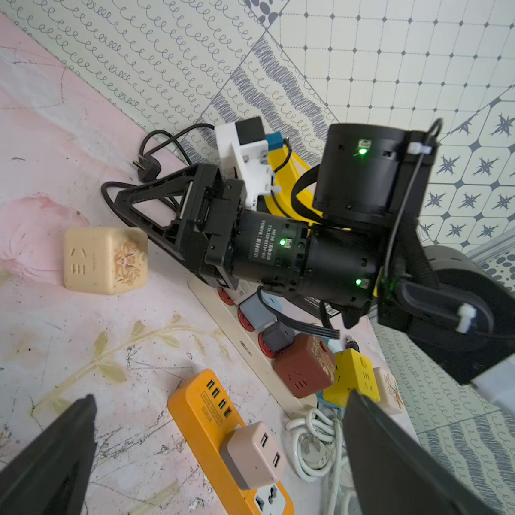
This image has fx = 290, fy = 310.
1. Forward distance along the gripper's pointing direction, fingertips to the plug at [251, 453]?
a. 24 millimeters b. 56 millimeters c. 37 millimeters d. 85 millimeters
d
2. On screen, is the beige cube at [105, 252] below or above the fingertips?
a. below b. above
b
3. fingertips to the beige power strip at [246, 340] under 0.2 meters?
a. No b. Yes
a
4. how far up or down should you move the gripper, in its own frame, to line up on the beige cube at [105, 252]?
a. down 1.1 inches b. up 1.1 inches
a
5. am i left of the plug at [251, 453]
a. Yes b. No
a
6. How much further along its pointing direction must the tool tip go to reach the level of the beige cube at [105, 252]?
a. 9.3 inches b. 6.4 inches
b
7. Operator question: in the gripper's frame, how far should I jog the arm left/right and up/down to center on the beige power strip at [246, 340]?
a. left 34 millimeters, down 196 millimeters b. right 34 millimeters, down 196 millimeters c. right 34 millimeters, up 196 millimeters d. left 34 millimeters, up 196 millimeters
b
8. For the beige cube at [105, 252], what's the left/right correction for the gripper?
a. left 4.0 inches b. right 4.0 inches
a
